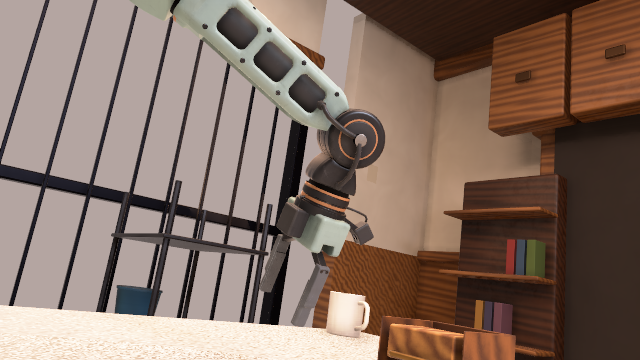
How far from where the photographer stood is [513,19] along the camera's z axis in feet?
10.832

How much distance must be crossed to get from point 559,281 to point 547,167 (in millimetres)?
741

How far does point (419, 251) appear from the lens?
3.679 m

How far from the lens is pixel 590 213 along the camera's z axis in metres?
2.646

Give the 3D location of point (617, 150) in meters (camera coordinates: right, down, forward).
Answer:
(1.672, -0.166, 2.619)

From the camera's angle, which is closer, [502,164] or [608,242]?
[608,242]

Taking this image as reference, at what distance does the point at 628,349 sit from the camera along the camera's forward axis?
2349 millimetres

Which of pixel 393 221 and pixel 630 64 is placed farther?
pixel 393 221

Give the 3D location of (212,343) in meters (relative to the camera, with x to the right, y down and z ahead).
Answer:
(-0.167, 0.254, 0.724)

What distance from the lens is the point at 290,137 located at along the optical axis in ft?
10.145

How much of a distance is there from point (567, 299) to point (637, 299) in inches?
13.55

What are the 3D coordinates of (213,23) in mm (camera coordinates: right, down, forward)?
(-117, -171, 510)

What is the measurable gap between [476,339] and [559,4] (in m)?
3.163

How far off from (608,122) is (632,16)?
0.578 meters

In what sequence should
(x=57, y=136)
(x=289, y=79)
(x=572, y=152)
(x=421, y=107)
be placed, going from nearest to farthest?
(x=289, y=79), (x=57, y=136), (x=572, y=152), (x=421, y=107)

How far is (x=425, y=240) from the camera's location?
374.4 centimetres

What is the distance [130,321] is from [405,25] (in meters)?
3.228

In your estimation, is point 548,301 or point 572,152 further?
point 572,152

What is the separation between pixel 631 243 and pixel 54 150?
113.87 inches

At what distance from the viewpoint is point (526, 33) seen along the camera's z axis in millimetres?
2983

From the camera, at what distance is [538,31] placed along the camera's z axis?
2.919 metres

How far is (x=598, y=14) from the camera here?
2.649m

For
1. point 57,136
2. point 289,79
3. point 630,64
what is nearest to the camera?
point 289,79
